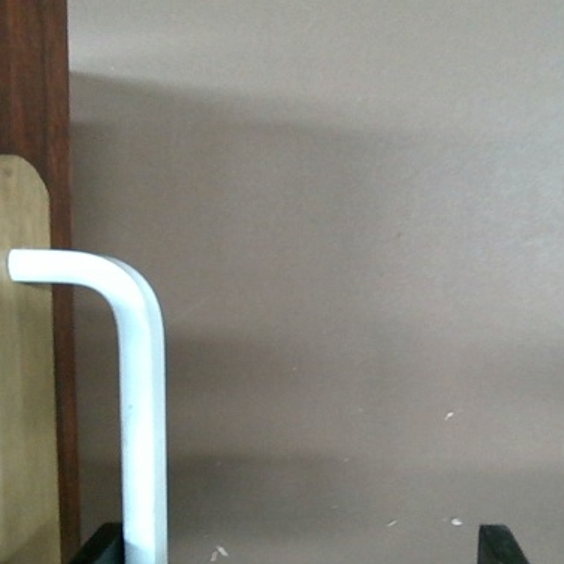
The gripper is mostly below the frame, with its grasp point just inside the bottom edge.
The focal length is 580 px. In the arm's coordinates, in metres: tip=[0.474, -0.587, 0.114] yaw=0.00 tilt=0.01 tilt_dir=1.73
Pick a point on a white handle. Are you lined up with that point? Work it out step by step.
White handle: pixel (133, 300)
Spot straight below the gripper: (325, 446)
Error right in the picture ≈ -0.035 m
Error up in the picture ≈ 0.074 m
Picture right, in the arm's axes = (cos(yaw), sin(yaw)) = (cos(0.00), sin(0.00)) = (1.000, 0.000)
Picture up, in the arm's axes = (-sin(yaw), cos(yaw)) = (0.000, 1.000)
Move = error right · picture right + error up · picture up = -0.035 · (1.000, 0.000) + 0.074 · (0.000, 1.000) = (-0.035, 0.074) m
Goal = tip + move = (0.474, -0.587) + (-0.035, 0.074) = (0.439, -0.513) m
Length of the move = √((-0.035)² + 0.074²) = 0.082 m
Lined up (within 0.02 m)? 0.082 ≥ 0.02, so no
